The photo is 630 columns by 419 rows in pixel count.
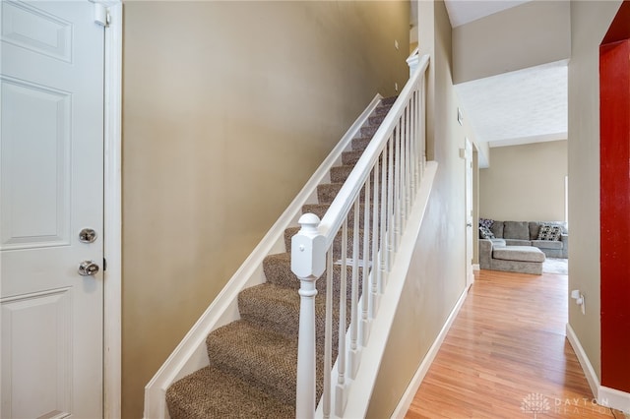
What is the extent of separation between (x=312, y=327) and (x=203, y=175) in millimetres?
1139

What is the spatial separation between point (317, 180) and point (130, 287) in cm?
157

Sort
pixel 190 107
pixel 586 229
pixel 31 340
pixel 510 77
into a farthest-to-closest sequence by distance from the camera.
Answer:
pixel 510 77
pixel 586 229
pixel 190 107
pixel 31 340

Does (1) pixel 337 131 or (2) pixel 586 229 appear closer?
(2) pixel 586 229

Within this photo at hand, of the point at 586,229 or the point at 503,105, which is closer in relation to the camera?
the point at 586,229

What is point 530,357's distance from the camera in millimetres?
2084

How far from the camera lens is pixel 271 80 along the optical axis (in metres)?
2.09

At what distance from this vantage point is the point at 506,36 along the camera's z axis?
8.11 ft

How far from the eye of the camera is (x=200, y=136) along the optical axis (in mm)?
1615

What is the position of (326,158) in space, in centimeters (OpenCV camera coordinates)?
(10, -47, 262)

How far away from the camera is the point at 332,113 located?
8.98 ft

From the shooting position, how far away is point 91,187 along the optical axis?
122 centimetres

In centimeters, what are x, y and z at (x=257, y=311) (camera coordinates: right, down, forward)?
(-34, 60, 167)

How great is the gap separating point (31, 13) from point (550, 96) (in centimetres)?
410

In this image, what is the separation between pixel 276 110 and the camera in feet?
6.95

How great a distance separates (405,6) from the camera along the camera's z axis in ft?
14.9

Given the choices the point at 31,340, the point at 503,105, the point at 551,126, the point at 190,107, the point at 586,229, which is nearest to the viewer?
the point at 31,340

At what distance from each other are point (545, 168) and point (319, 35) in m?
7.07

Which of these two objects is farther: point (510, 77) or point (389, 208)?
point (510, 77)

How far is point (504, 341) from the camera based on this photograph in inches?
91.4

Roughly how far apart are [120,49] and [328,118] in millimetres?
1729

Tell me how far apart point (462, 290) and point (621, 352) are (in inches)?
68.6

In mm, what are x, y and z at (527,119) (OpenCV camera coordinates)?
(2844, -1207, 3803)
